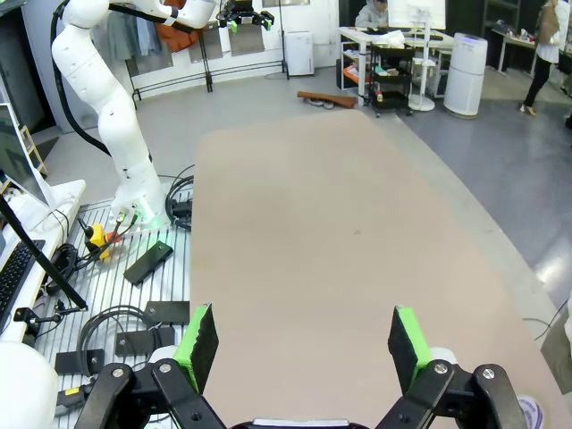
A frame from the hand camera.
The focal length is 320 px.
Please report the distance between the lens and pixel column 136, row 179. Use mm. Return JSON. Answer: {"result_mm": 878}
ok so pixel column 33, row 234 and pixel column 433, row 32, which one is further away from the camera in this shot
Return JSON. Answer: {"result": "pixel column 433, row 32"}
In this image, which is closer: pixel column 140, row 161 or pixel column 73, row 62? Return JSON. Answer: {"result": "pixel column 73, row 62"}
What depth would a depth sensor at the camera report for pixel column 534, row 183 in mm? Return JSON. Answer: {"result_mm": 2124}
distance from camera to pixel column 541, row 174 in mm? Return JSON. Answer: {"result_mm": 2206}
distance from pixel column 534, row 183 to pixel column 136, row 179 in mm? Return JSON. Answer: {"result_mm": 2799}
